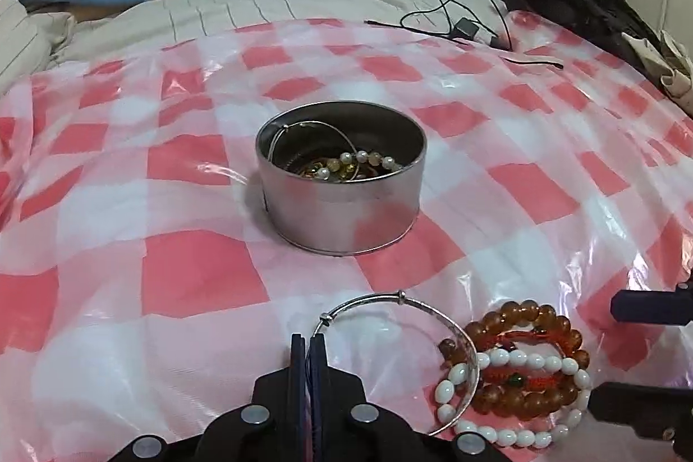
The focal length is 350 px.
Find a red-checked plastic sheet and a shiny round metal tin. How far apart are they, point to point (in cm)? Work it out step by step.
Red-checked plastic sheet: pixel (169, 263), depth ≈ 15.0 cm
Shiny round metal tin: pixel (341, 184), depth ≈ 15.8 cm
Gap across the image ≈ 8.7 cm
Depth gap = 15.8 − 15.0 = 0.8 cm
Total distance = √(gap across the image² + depth gap²) = √(8.7² + 0.8²) = 8.7 cm
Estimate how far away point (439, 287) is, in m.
0.17
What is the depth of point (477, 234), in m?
0.18
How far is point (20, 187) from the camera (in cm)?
22.3
